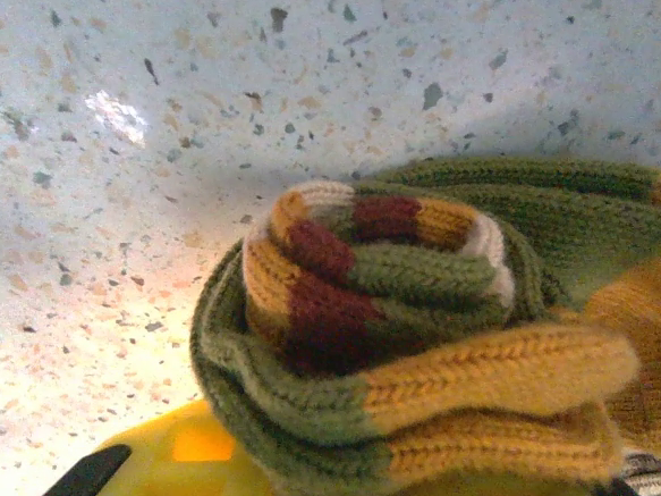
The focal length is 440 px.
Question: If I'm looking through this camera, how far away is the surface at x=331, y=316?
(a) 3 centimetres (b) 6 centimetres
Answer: (b) 6 centimetres

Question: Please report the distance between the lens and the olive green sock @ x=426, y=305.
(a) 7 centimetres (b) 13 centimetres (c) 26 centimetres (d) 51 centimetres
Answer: (a) 7 centimetres

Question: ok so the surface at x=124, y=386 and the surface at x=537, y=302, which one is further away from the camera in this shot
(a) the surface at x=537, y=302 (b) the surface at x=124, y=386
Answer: (b) the surface at x=124, y=386

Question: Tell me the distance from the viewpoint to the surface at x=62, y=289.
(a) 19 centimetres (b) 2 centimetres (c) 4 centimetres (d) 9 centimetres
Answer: (d) 9 centimetres

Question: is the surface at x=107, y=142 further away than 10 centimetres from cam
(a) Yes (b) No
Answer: (b) No

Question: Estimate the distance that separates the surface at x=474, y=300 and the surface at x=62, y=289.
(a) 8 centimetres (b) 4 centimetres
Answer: (a) 8 centimetres

